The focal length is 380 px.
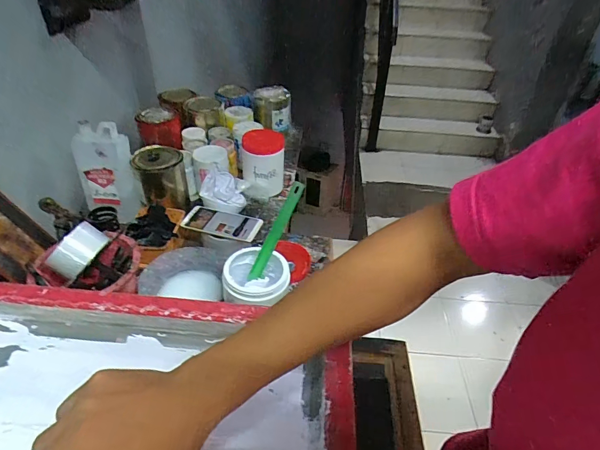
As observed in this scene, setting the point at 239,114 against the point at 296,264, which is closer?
the point at 296,264

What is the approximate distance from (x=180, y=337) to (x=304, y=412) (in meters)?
0.17

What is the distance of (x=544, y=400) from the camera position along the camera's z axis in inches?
10.05

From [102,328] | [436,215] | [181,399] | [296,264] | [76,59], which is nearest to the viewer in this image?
[181,399]

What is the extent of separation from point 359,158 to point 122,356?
7.330ft

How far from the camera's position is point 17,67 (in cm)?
86.4

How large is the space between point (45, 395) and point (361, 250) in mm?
357

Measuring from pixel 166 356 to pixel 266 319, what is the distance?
0.19m

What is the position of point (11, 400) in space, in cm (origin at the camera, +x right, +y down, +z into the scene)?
(-29.2, 17.8, 38.8)

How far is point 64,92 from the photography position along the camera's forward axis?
95.2 centimetres

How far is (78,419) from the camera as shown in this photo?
9.88 inches

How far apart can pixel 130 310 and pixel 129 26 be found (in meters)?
0.78

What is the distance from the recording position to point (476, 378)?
1.47 m

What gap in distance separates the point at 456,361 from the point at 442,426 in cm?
24.0

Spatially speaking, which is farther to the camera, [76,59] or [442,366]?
[442,366]

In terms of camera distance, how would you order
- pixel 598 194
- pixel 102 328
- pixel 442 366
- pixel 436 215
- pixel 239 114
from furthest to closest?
pixel 442 366, pixel 239 114, pixel 102 328, pixel 436 215, pixel 598 194

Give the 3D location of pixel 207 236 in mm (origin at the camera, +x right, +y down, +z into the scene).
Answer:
(-186, 23, 768)

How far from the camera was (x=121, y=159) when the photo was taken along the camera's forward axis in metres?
0.78

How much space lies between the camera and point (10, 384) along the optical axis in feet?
1.32

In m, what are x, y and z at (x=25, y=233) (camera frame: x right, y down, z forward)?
(-0.468, 0.014, 0.654)

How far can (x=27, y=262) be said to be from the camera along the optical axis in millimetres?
631

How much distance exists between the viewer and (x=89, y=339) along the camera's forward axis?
448 mm

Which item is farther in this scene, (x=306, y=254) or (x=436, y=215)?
(x=306, y=254)
